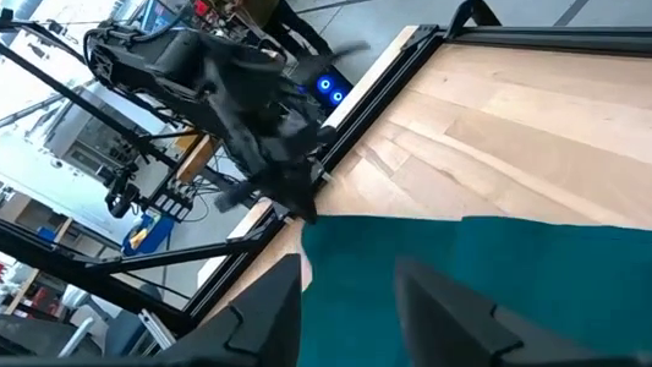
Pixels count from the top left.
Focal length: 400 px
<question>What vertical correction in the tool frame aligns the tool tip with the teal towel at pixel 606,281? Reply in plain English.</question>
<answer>To bring the jaws onto the teal towel at pixel 606,281 vertically in the wrist view, the gripper should travel 0.100 m down.</answer>
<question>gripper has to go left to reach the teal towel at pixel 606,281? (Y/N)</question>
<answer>N</answer>
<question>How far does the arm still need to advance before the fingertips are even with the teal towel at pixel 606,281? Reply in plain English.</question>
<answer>The approach depth from the fingertips to the teal towel at pixel 606,281 is about 0.159 m.</answer>
